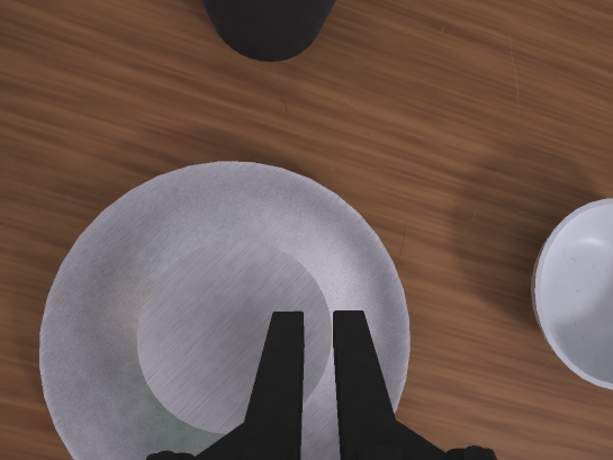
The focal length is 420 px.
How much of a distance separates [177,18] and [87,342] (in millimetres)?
174

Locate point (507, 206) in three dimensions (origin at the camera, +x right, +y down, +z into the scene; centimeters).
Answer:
(11.8, -1.4, 24.0)

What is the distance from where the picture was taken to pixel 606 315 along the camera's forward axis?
0.235m

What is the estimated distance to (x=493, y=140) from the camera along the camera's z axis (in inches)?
9.58

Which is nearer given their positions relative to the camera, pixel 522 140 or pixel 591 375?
pixel 591 375

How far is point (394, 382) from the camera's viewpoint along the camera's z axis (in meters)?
0.205

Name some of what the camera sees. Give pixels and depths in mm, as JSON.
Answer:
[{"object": "plate", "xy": [203, 314], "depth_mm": 212}, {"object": "bowl", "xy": [611, 294], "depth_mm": 237}]

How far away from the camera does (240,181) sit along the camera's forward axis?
20.9 cm

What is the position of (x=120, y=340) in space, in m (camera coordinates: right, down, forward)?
(-0.090, 0.054, 0.204)

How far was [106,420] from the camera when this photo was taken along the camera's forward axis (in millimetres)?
194

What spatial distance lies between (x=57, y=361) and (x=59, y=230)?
65mm

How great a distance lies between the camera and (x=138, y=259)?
206 mm

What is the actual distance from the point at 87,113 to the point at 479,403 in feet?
0.859

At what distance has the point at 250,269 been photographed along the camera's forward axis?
8.53 inches

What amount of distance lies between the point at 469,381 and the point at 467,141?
5.40 inches

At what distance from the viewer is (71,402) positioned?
190 mm
